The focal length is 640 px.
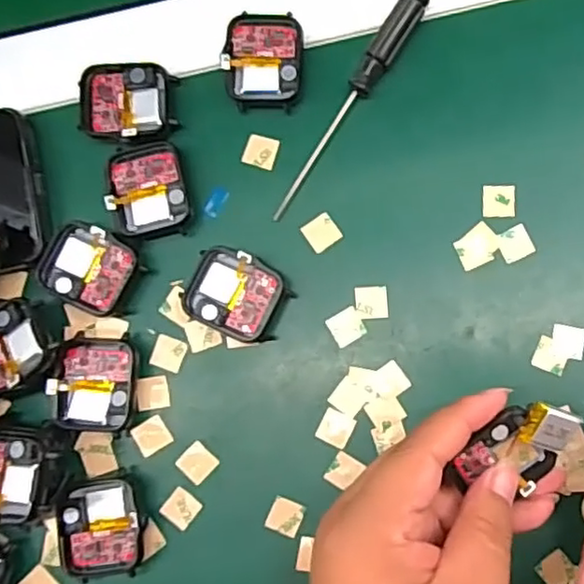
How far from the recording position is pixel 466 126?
310 millimetres

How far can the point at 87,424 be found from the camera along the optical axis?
1.078ft

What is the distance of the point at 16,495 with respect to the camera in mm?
311

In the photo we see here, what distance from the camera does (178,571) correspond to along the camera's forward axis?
317mm

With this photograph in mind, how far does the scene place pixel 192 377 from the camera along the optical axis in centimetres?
32.6

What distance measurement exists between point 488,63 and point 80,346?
0.241m

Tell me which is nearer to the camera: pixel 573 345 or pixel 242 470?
pixel 573 345

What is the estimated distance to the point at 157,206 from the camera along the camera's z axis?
33.5 centimetres

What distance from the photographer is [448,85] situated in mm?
313

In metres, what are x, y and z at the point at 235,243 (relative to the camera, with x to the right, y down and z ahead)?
(-0.024, -0.023, 0.323)

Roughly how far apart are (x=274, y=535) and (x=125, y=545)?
67 mm

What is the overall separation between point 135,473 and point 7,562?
6.7cm

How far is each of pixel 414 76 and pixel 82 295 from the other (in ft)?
0.632

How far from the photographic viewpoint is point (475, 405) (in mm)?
247

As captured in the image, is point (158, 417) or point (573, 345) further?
point (158, 417)

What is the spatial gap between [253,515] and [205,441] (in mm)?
42

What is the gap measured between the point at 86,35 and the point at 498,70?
210mm

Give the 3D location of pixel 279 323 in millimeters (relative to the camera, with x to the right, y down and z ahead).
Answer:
(-4, 16, 319)

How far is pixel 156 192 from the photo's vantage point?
1.102 ft

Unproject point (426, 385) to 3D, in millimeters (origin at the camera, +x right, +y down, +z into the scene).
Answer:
(65, 45, 299)
